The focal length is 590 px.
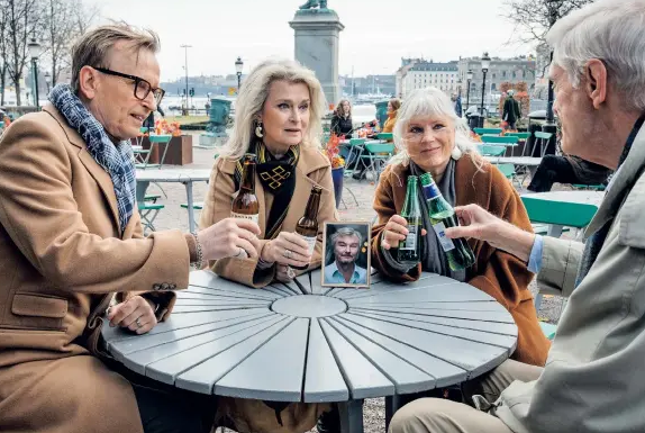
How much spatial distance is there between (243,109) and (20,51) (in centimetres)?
3556

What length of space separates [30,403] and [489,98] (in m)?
70.7

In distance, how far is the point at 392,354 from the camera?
6.10 ft

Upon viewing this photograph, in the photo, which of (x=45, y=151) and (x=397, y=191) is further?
(x=397, y=191)

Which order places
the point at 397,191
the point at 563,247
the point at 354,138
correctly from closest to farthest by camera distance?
the point at 563,247, the point at 397,191, the point at 354,138

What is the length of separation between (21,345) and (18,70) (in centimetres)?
3572

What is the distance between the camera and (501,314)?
2.29m

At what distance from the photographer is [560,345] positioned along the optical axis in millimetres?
1477

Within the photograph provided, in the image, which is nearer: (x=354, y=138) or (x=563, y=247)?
(x=563, y=247)

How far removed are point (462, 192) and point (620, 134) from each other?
53.0 inches

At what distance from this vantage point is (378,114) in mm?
20820

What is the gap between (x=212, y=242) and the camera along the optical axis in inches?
82.1

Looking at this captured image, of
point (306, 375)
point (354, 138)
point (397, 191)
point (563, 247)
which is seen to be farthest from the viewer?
point (354, 138)

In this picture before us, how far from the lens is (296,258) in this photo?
253cm

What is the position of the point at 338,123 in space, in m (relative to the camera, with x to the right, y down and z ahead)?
(0.37, -2.13, 13.58)

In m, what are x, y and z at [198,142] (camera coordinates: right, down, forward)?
(-4.81, -2.88, 23.09)

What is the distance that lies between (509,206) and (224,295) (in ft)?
4.76

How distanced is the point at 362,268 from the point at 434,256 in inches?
20.9

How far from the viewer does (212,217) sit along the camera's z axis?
2956 millimetres

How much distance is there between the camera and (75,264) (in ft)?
6.01

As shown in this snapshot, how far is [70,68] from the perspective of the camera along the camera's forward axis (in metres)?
2.19

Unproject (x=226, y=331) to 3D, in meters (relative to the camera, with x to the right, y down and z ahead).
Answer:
(-0.34, 0.40, 2.10)
